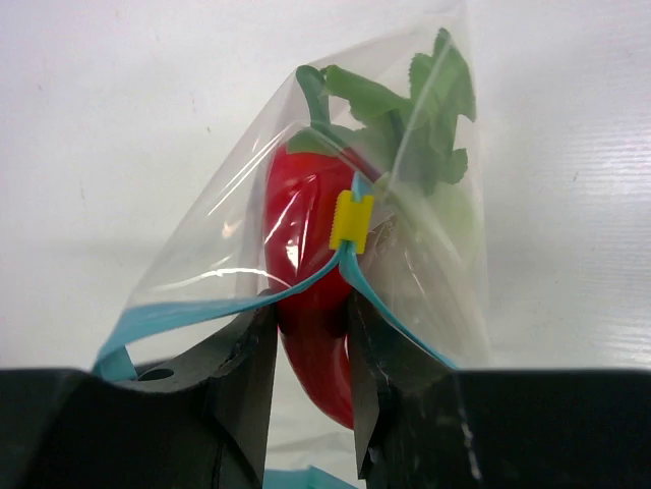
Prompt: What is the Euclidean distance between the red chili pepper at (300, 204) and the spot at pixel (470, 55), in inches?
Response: The distance is about 7.0 in.

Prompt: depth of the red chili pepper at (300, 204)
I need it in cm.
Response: Its depth is about 12.5 cm.

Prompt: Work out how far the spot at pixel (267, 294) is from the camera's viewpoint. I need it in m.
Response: The spot at pixel (267, 294) sits about 0.129 m away.

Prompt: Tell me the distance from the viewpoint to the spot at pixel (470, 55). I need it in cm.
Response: Maybe 23.8 cm.

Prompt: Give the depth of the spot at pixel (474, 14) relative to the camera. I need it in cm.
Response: It's about 23.5 cm away.

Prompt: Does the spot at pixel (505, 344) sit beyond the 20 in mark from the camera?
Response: No.

